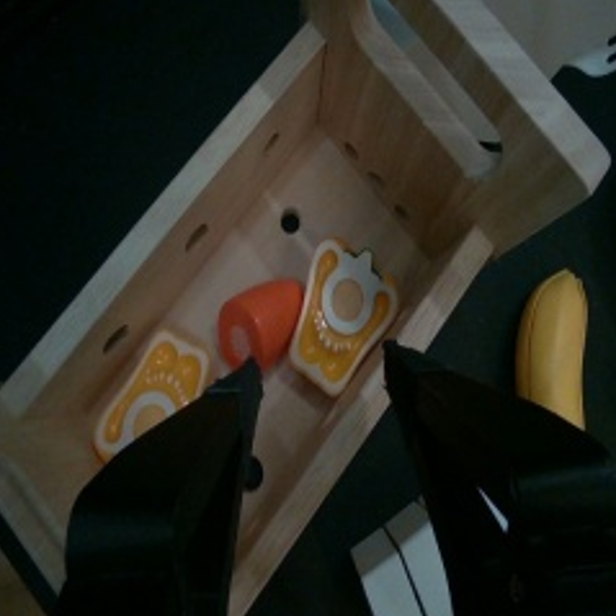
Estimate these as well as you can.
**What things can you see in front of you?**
wooden box, two toy pepper halves, orange-red toy piece, yellow banana, white object

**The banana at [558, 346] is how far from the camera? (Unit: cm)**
It's about 23.4 centimeters away.

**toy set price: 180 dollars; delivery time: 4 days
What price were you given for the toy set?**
180 dollars

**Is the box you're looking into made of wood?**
yes

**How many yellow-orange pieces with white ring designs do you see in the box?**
two

